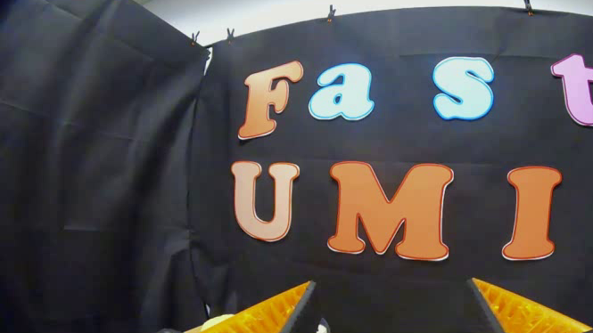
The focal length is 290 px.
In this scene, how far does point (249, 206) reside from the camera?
1.136 metres

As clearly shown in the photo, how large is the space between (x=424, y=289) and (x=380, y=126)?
61.3 cm

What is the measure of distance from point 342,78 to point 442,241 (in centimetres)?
75.9

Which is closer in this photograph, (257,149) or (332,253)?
(332,253)

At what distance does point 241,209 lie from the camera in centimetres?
115.5

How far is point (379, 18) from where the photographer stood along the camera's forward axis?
1.081 m

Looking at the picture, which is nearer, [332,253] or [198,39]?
[332,253]

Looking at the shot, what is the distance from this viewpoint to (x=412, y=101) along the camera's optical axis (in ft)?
2.925

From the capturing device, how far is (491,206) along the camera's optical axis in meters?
0.687

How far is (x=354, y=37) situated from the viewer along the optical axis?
1.108 meters

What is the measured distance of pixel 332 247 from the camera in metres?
0.909

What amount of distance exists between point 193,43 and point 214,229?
3.921ft

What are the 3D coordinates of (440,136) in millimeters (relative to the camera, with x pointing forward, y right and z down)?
(813, 434, -108)

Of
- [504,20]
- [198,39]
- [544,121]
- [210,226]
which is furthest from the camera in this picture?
[198,39]

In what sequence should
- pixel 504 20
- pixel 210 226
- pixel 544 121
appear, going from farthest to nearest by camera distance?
pixel 210 226
pixel 504 20
pixel 544 121

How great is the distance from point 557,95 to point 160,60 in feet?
5.806

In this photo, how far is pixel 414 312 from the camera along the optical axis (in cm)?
72.8

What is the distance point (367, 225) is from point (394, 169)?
0.711 ft

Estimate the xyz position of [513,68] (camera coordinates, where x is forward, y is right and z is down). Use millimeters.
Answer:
(742, 707, -404)

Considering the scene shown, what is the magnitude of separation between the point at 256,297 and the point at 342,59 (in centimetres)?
114.0

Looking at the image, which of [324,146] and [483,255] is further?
[324,146]

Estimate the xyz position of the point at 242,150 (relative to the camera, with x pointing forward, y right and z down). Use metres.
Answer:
(1.235, -0.231, -0.078)

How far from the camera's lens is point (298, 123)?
1108 millimetres
